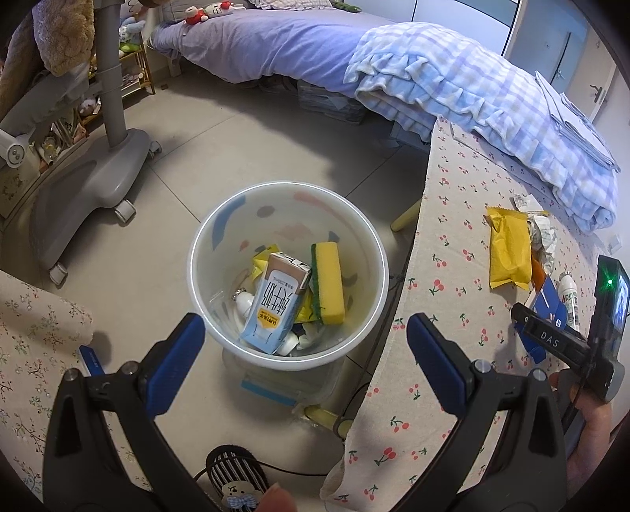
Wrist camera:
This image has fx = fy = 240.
### Need to know the nearer one: the surface at (469, 97) or the surface at (131, 206).
The surface at (469, 97)

### what is distance of the surface at (475, 179) to the camera
Answer in millimeters.
293mm

### Tell me the distance from the viewpoint to the surface at (211, 265). Answer in millimeters.
244mm

### Need depth of the surface at (461, 169) from the camera. Answer in millimeters.
300mm

### Order the surface at (482, 310) and the surface at (275, 130) by distance to the camera: which is closest?
The surface at (482, 310)

### Between the surface at (482, 310) and the surface at (211, 265), what's the distance, in millimeters?
289mm

